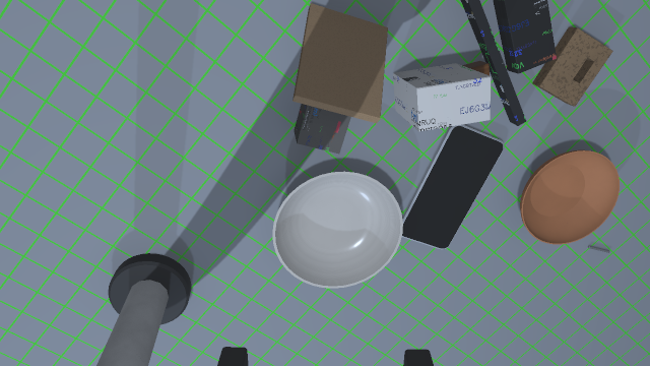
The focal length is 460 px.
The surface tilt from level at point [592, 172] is 35 deg.
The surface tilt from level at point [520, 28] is 0 deg.
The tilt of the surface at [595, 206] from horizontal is 44 deg.
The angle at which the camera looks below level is 66 deg.
